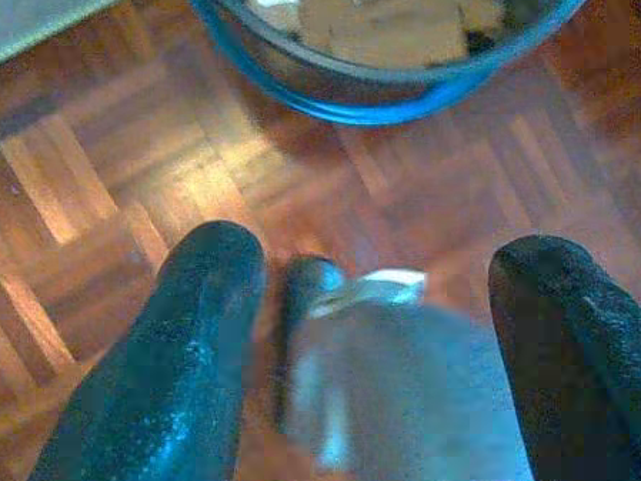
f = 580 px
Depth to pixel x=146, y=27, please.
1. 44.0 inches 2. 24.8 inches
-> 2
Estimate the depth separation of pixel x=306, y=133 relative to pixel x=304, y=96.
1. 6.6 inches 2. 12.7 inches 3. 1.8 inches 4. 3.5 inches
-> 1
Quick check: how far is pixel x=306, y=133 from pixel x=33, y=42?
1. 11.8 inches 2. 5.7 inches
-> 1
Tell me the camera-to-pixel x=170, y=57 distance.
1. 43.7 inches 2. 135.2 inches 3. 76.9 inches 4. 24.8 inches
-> 4
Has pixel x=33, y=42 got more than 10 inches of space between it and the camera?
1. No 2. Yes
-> 2
